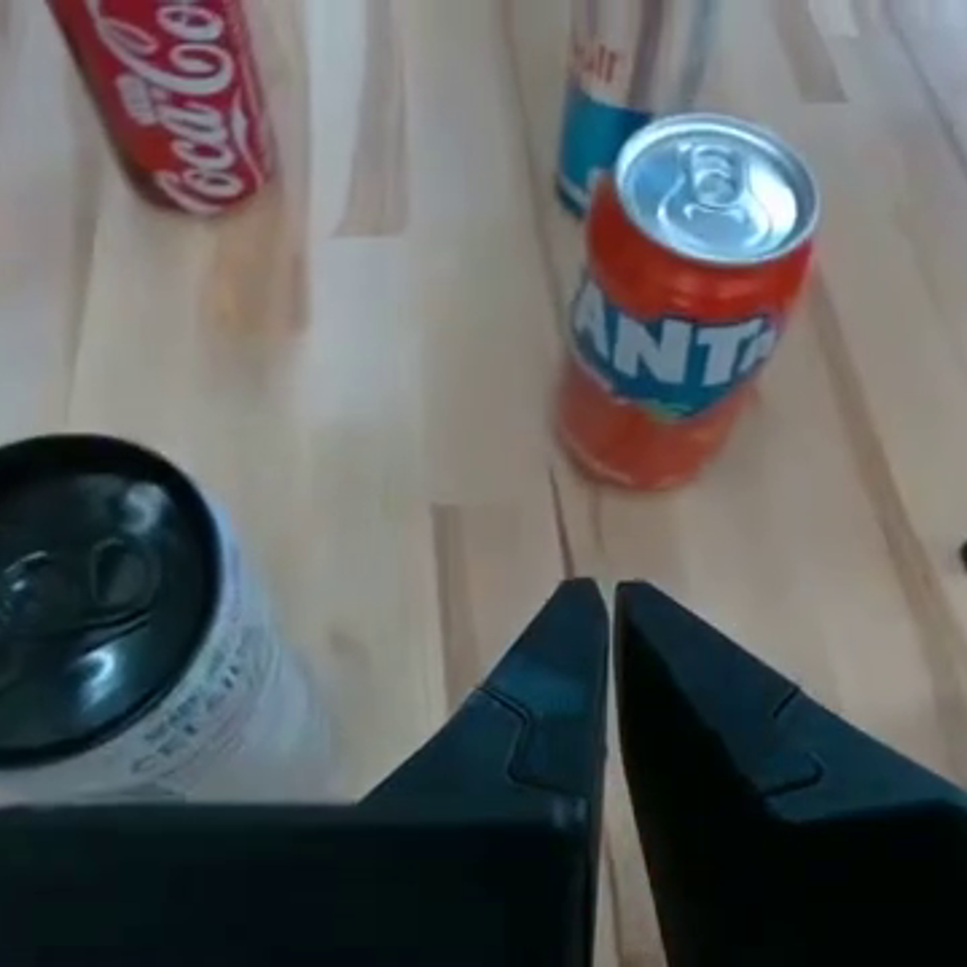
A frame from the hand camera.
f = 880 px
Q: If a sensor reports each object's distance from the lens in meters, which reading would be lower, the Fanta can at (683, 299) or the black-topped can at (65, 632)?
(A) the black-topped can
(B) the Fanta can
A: (A)
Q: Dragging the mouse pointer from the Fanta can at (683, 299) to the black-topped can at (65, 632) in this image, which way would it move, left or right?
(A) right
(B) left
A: (B)
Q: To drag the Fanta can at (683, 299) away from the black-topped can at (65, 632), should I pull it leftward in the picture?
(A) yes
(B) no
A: (B)
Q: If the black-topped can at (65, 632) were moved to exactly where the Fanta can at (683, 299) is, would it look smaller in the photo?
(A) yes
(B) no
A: (A)
